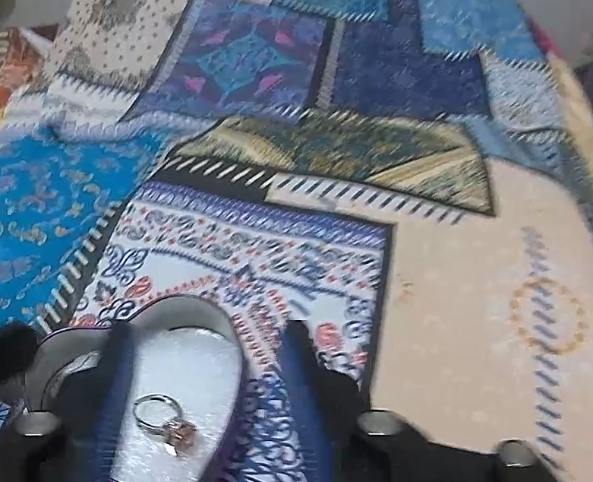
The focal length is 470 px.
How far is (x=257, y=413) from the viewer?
213 millimetres

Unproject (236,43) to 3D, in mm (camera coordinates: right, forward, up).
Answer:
(-70, 560, 251)

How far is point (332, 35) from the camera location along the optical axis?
59.4 cm

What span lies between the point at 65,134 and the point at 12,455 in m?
0.463

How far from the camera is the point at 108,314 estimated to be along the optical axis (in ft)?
0.812

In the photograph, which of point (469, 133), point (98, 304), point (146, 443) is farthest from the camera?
point (469, 133)

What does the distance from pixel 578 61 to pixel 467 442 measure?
1.657 metres

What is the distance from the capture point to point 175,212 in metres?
0.293

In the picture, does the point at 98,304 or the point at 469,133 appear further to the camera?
the point at 469,133

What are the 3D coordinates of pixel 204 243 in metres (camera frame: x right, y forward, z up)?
(-0.055, 0.277, -0.002)

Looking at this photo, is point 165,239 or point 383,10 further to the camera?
point 383,10

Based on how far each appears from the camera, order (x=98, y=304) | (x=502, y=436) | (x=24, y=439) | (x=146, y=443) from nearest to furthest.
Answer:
(x=24, y=439), (x=146, y=443), (x=502, y=436), (x=98, y=304)

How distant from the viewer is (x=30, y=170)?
349 millimetres

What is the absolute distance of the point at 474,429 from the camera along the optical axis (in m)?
0.210

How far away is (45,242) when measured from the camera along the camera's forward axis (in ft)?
0.971

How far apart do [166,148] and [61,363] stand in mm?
208

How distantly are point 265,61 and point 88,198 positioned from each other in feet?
0.988

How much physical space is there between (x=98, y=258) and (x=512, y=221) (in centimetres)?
27.9

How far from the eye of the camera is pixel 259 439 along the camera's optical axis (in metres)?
0.203

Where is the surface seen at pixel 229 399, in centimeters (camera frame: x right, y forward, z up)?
(-2.6, 18.9, -6.7)

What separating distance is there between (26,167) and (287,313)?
27.5 centimetres

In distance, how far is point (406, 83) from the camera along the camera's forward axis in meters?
0.545
